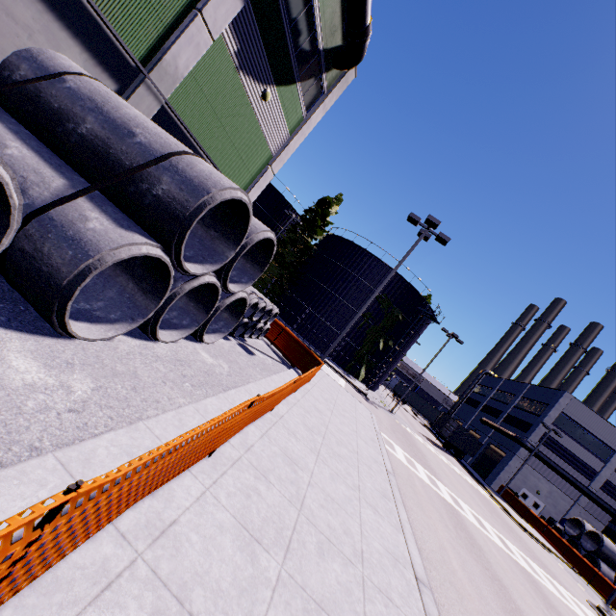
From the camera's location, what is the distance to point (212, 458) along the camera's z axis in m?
4.47

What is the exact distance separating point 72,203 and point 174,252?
158 cm

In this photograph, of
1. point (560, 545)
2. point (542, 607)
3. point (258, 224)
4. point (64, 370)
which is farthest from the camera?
point (560, 545)

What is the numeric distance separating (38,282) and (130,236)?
1.33 meters

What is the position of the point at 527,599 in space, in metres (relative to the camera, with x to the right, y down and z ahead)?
(7.26, 9.61, 10.16)

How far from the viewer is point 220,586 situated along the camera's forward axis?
9.53 ft

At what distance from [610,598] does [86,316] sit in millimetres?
34650

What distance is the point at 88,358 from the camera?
185 inches

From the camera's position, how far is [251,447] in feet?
18.2

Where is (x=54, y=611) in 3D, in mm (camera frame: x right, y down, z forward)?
(-1636, 1959, 1987)

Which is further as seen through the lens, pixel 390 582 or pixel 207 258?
pixel 207 258

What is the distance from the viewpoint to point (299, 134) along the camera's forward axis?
17281 millimetres

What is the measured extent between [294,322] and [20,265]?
31.2 meters

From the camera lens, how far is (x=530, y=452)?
36.8m

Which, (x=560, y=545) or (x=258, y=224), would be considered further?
(x=560, y=545)

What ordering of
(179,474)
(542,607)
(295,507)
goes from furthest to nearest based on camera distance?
1. (542,607)
2. (295,507)
3. (179,474)

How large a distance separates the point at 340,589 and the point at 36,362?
4872 mm

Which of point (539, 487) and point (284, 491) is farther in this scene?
point (539, 487)

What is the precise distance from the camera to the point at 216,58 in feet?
35.2

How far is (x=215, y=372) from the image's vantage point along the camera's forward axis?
25.4 ft

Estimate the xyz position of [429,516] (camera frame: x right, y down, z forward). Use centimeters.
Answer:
(413, 707, 1045)

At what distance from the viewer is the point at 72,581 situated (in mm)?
2180

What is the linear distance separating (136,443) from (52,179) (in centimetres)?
434
